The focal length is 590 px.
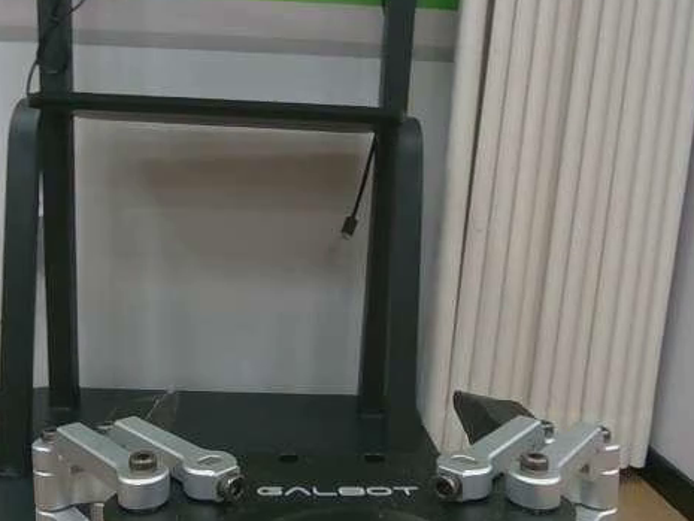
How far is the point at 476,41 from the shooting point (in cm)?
90.0

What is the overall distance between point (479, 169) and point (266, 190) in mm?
366

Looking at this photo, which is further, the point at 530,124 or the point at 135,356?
the point at 135,356

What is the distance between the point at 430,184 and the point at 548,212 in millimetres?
210

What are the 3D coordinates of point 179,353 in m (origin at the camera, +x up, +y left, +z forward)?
(-0.175, 0.316, 1.077)

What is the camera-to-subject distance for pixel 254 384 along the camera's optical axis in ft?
3.62

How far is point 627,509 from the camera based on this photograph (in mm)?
947

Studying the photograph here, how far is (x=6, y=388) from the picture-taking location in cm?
72.9

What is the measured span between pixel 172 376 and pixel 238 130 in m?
0.48

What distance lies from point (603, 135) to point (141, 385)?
90.4 centimetres

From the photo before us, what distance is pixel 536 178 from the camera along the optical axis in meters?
0.94

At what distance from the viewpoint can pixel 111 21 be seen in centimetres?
96.2

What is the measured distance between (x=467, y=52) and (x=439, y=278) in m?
0.35

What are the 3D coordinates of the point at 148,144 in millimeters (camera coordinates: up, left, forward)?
(206, 350, 1003)

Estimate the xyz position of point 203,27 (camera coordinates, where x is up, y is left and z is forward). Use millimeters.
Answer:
(398, 245, 981)

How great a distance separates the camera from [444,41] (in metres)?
1.03

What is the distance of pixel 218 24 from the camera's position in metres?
0.98

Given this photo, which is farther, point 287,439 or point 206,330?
point 206,330

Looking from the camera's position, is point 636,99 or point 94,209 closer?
point 636,99

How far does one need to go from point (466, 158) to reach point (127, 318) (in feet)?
2.17

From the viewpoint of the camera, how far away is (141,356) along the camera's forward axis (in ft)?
3.51
